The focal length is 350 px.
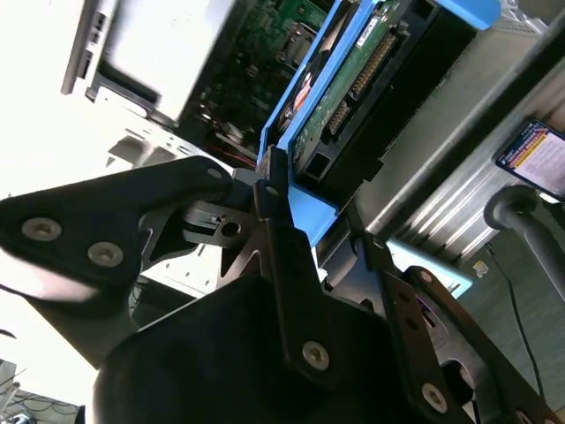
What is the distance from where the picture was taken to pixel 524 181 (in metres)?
0.53

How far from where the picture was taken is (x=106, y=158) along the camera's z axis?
485 millimetres

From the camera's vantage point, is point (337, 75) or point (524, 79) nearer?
point (337, 75)

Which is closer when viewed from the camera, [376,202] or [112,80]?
[112,80]

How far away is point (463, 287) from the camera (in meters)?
0.61

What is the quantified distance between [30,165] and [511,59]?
2.122ft

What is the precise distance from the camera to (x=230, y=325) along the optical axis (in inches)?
2.75

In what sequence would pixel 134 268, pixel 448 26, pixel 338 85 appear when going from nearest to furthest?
pixel 134 268 → pixel 448 26 → pixel 338 85

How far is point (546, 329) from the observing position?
193.4 cm

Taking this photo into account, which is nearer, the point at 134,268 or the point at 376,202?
the point at 134,268

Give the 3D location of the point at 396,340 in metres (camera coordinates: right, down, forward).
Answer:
(0.026, 0.030, 0.080)

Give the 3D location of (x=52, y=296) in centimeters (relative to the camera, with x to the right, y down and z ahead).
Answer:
(-4.2, 1.6, 6.4)

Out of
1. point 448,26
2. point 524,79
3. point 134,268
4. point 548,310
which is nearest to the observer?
point 134,268

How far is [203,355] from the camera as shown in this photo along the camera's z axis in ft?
0.20

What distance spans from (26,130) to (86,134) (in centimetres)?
8.7

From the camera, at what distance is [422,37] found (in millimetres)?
106

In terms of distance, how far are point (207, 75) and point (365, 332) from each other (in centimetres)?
43.4

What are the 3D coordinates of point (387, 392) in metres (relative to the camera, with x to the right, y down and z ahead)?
(0.022, 0.038, 0.073)

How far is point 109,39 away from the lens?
29.9 centimetres

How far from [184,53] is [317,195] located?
0.788ft

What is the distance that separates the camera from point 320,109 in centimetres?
14.1

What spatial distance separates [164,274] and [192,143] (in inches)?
15.24

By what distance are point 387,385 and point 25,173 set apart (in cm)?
64.7
